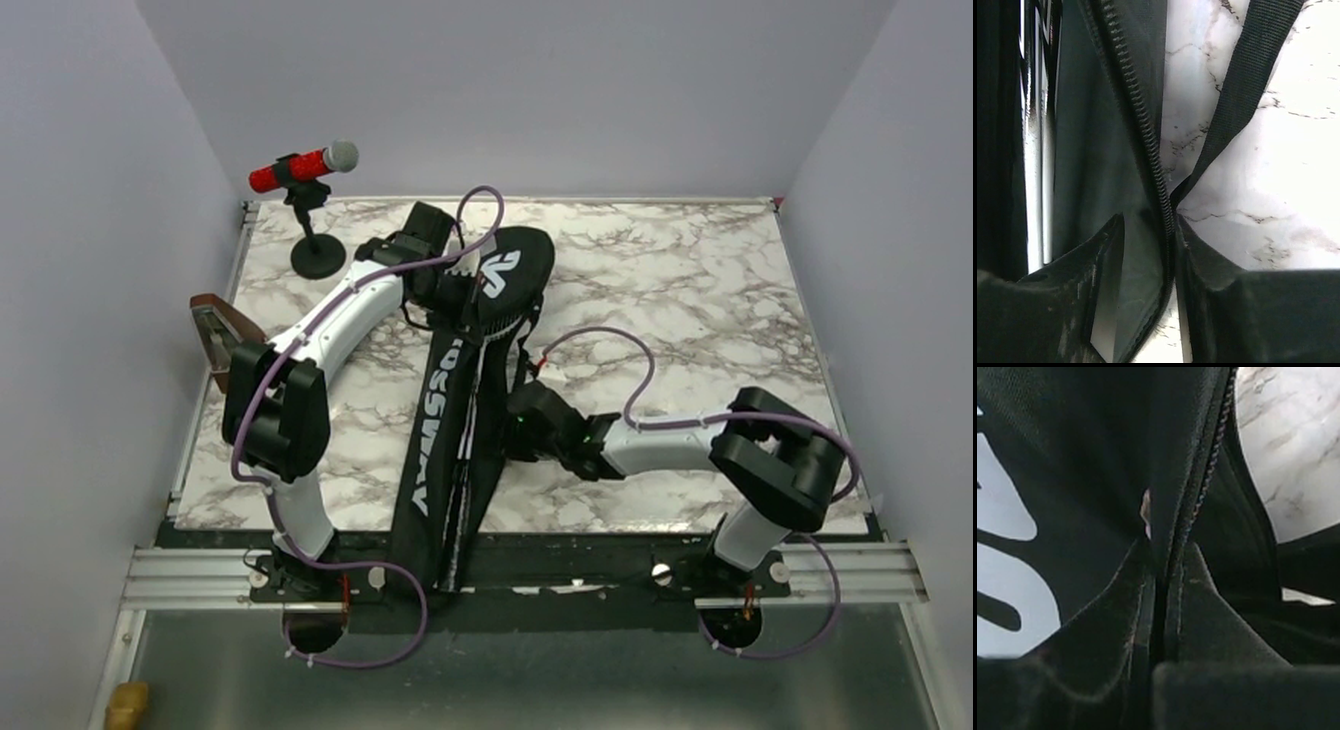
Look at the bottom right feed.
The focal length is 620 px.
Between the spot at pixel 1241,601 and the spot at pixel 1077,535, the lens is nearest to the spot at pixel 1077,535.
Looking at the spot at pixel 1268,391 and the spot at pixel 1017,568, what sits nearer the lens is the spot at pixel 1017,568.
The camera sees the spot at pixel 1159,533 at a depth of 12.6 centimeters.
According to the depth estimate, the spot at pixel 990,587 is 25.5 centimeters from the camera.
